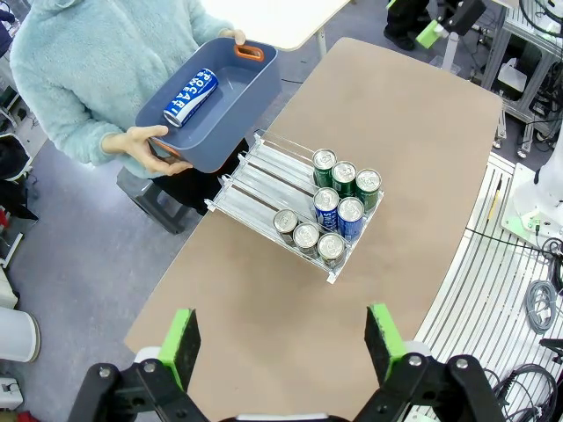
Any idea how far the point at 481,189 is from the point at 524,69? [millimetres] ~1492 mm
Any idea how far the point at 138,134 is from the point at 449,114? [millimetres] ~806 mm
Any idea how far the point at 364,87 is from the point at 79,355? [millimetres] ~2179 mm
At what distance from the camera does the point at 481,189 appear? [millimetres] ~840 mm
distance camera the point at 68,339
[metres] ~1.679 m
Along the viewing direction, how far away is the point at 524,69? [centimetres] ~150.5 cm
